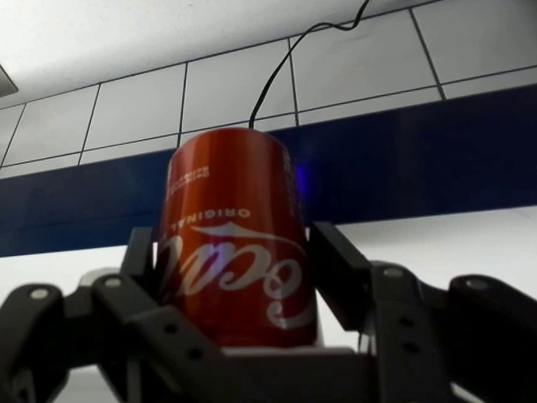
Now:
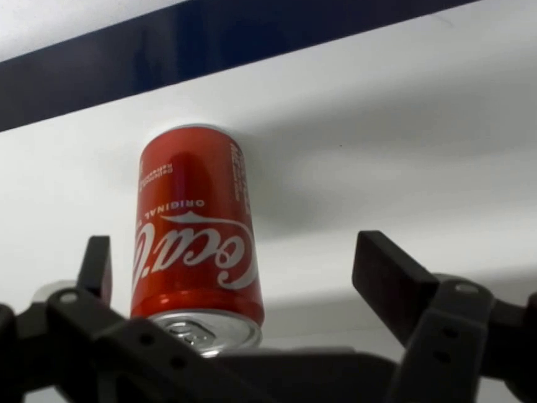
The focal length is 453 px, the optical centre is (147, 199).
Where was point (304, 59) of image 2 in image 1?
[382, 228]
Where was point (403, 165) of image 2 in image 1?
hidden
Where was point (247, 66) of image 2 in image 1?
hidden
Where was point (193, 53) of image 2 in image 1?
hidden
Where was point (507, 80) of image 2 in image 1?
out of view
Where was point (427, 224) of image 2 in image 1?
hidden
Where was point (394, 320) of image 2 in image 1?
on the gripper
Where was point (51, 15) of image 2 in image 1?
[111, 40]
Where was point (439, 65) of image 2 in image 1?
[510, 241]
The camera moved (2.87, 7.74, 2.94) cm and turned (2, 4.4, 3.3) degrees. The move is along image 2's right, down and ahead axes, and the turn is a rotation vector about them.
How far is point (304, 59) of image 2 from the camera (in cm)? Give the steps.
Match in image 1: (382, 228)
Lens distortion: small
With the camera's turn undone = (382, 228) rotated by (-2, -4.4, -3.3) degrees = (342, 230)
Shift in y = 230 - 59 = 171 px
Pixels from centre = 230 - 199 = 31 px
Depth = (focal length * move down - pixels from centre * move ahead) / shift = (453 * 7.74 - 31 * 2.94) / 171 = (3506.22 - 91.14) / 171 = 3415.08 / 171 = 20.0 cm
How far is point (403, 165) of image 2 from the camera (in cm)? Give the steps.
Match in image 1: hidden, so can't triangulate
Depth ≈ 24.9 cm
